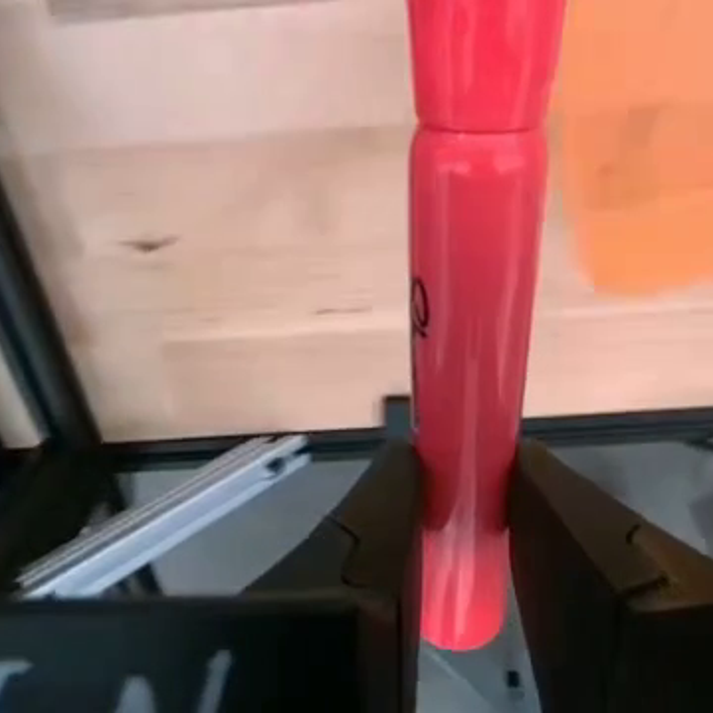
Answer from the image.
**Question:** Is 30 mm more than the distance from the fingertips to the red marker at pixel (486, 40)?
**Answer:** no

